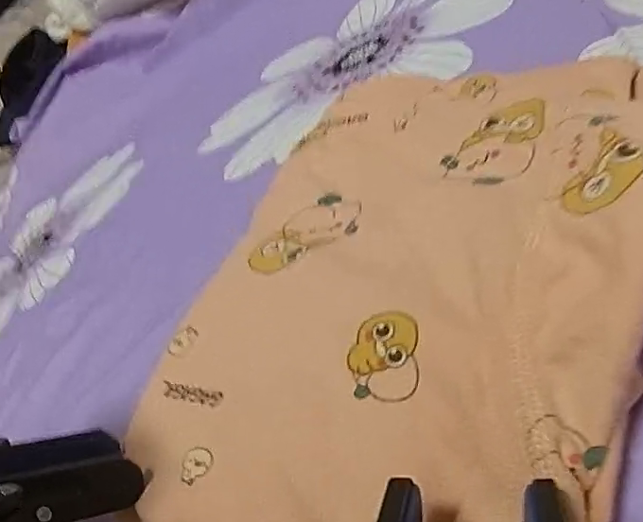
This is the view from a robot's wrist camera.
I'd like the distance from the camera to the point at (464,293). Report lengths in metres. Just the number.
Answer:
0.161
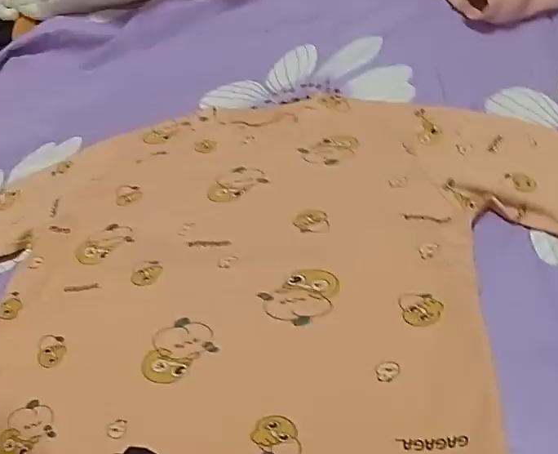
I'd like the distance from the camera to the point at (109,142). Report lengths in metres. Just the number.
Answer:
0.505
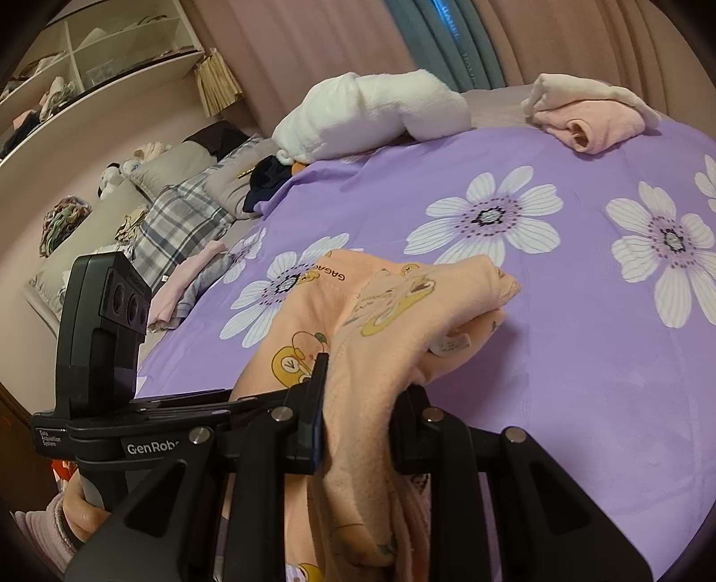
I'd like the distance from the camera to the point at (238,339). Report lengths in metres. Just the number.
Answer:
0.389
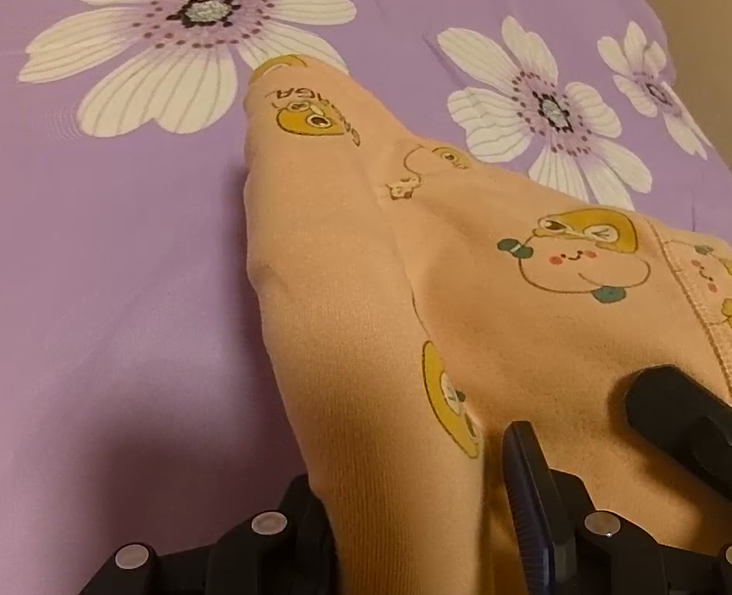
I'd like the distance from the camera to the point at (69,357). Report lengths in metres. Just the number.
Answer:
0.151
